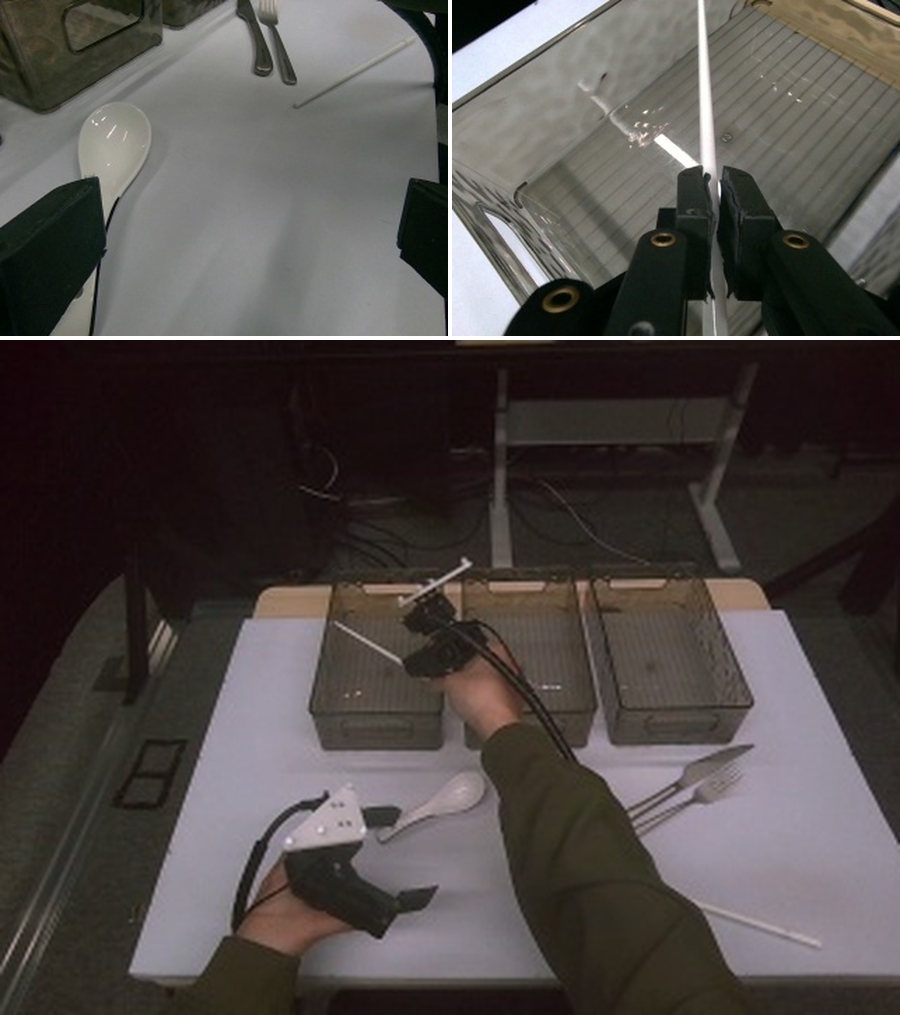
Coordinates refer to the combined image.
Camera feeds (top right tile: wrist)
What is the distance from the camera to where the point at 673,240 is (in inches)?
2.66

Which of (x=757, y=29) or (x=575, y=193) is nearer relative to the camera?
(x=575, y=193)

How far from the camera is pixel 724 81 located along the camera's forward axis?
225 millimetres

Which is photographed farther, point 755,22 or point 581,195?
point 755,22

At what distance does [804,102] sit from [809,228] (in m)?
0.089

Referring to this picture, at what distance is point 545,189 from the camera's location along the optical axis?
204 millimetres

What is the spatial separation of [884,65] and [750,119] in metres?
0.106

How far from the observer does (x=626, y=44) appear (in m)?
0.191

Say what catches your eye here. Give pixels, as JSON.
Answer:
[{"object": "thin white stick", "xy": [704, 90]}]

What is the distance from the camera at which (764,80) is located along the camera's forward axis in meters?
0.223

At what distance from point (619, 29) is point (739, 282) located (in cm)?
16.0

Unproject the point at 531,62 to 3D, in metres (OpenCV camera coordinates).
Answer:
(-0.073, -0.053, 0.153)

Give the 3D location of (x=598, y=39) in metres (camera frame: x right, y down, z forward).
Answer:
(-0.044, -0.073, 0.174)

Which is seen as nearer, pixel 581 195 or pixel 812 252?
pixel 812 252

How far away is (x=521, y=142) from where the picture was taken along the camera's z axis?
0.181m

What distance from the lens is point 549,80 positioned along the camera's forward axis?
16.7 centimetres

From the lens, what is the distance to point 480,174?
0.559ft

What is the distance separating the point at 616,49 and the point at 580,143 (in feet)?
0.227
